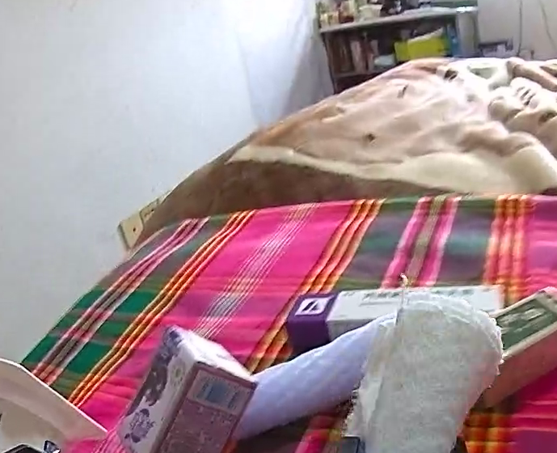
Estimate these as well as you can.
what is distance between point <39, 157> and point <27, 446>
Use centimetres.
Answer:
Close to 128.4 centimetres.
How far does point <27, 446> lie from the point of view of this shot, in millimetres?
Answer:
Around 127 millimetres.
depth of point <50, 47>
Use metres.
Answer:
The depth is 1.242 metres.
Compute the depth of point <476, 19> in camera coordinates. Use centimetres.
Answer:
Roughly 234.7 centimetres from the viewpoint.
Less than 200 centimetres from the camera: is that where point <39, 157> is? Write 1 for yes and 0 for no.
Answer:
1
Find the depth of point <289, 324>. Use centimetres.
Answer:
Somewhere near 30.6 centimetres.
